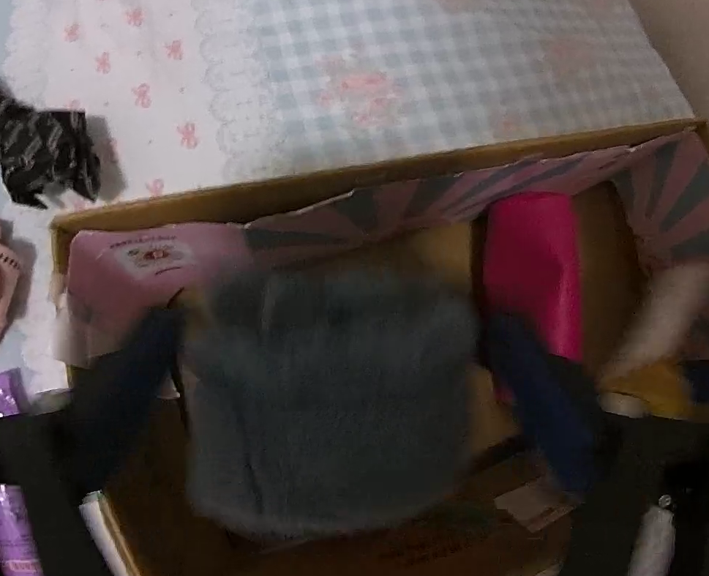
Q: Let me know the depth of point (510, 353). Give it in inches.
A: 3.9 inches
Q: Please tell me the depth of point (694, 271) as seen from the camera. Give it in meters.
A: 0.207 meters
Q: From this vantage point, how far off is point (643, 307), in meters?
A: 0.257 meters
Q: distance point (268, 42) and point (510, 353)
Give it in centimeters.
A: 23.3 centimeters
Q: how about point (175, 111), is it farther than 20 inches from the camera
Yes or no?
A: No
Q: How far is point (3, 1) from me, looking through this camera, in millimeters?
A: 203 millimeters
